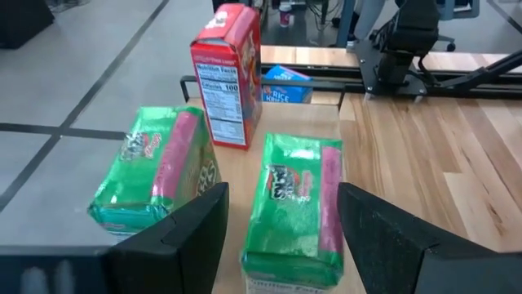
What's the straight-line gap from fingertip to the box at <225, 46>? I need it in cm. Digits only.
14.3

